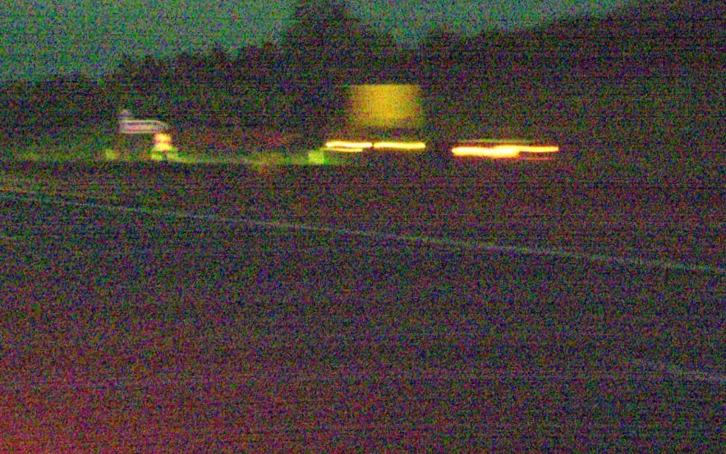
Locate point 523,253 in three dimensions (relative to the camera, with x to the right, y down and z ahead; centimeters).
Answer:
(208, 35, 1052)

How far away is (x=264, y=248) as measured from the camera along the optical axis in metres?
12.2

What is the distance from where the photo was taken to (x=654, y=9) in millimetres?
44539

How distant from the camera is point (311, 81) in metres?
75.4

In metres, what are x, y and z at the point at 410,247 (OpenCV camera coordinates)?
(0.68, 0.27, 11.73)

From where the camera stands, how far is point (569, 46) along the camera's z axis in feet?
167

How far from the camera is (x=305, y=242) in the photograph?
12829 millimetres

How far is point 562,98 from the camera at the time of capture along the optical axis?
45110 mm

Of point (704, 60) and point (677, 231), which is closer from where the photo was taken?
point (677, 231)

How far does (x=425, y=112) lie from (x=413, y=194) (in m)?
17.6

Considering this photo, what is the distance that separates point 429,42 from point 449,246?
57882 mm

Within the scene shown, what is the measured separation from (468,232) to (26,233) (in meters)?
7.85

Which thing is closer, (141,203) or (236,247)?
(236,247)

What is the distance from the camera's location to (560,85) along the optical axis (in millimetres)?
47618

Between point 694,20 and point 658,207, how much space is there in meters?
34.9

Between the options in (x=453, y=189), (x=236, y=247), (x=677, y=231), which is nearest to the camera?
(x=677, y=231)

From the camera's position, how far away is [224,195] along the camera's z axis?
1927 cm

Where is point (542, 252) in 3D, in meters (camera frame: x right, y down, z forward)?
(2.31, 0.34, 10.46)

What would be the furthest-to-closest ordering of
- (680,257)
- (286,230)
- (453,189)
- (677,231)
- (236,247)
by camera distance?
1. (286,230)
2. (453,189)
3. (236,247)
4. (677,231)
5. (680,257)

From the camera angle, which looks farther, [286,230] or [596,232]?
[286,230]

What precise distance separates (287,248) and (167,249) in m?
1.77

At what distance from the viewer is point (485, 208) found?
13.0 meters

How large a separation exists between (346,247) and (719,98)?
30739mm
